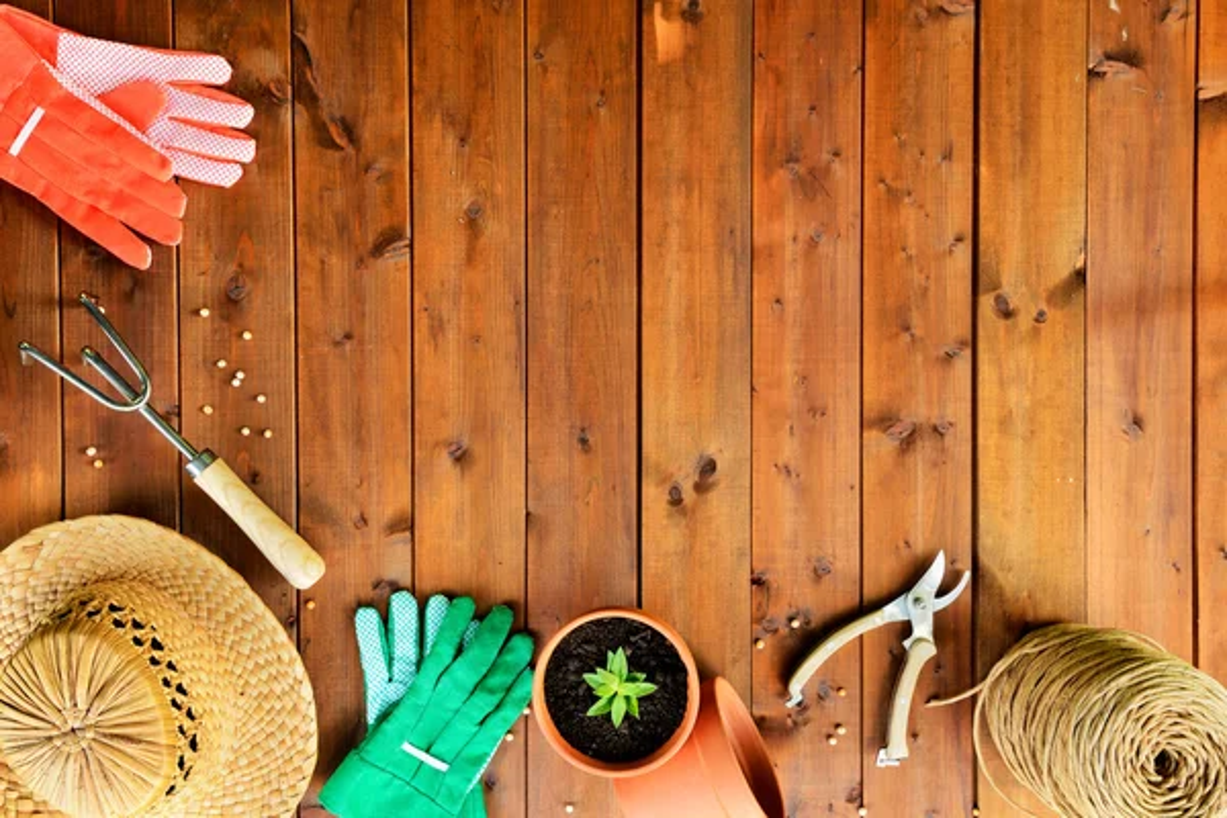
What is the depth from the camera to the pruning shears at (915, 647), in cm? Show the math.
Opposite edges: (786, 705), (970, 571)
Physical span parallel to the image plane ≈ 25.3 cm
Span in the image = sqrt((970 - 786)^2 + (705 - 571)^2) = 228 px
Focal length ≈ 970 px
Distance from the camera = focal length * physical span / span in the image = 970 * 25.3 / 228 = 107.6 cm
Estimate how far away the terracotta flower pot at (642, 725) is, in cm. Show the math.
Opposite edges: (615, 608), (615, 778)
Physical span parallel to the image plane ≈ 17.6 cm
Span in the image = 778 - 608 = 170 px
Distance from the camera = focal length * physical span / span in the image = 970 * 17.6 / 170 = 100.4 cm
